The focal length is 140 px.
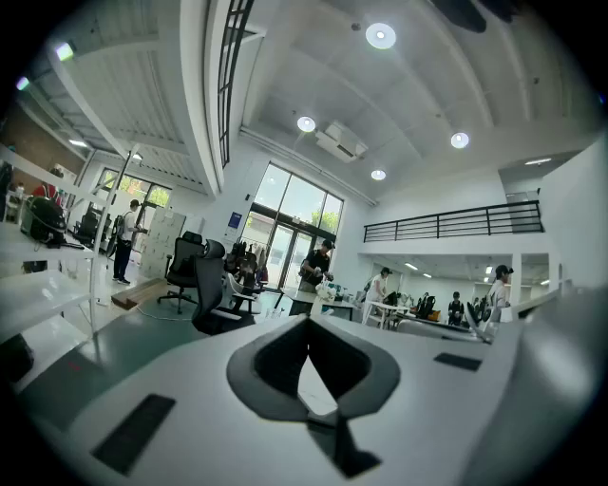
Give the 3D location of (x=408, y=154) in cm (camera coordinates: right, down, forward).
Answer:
(370.5, -323.2, 400.6)

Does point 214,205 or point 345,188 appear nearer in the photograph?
point 214,205

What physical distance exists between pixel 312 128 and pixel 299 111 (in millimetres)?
942

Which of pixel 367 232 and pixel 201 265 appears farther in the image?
pixel 367 232

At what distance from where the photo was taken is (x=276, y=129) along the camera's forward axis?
14.425 ft

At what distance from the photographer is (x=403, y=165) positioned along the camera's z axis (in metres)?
4.575

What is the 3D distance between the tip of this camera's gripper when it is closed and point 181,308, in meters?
3.145

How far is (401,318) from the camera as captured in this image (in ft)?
9.769

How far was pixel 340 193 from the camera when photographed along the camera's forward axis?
222.49 inches

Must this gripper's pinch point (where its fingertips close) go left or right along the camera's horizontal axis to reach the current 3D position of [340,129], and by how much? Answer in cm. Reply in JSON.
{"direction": "right", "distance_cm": 104.6}

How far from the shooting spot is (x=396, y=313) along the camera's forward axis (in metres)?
3.091

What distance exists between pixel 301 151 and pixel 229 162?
2530 millimetres

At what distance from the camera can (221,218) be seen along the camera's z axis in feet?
12.567

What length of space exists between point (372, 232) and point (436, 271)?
10.255ft

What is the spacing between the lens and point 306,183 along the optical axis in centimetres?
541.7

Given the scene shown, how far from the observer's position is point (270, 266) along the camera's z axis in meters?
4.646

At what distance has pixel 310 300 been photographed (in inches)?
74.85

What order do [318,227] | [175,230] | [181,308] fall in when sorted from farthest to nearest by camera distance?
[318,227] → [175,230] → [181,308]

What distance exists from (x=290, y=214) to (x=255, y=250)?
1796 mm

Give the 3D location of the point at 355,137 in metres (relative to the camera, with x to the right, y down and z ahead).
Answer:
(1.538, -3.238, 3.623)

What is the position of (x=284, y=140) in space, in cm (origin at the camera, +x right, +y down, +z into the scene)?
(-73.2, -370.7, 448.4)

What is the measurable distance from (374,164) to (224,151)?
542.1cm

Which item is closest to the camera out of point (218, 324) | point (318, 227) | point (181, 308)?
point (218, 324)

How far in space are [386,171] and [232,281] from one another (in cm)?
641.1

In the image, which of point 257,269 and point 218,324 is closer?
point 218,324

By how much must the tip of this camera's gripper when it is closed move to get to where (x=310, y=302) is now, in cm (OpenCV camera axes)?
(6.0, 70.7, 167.1)

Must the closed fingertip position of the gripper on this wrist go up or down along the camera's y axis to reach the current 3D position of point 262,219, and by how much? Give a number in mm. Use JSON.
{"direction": "up", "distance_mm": 852}
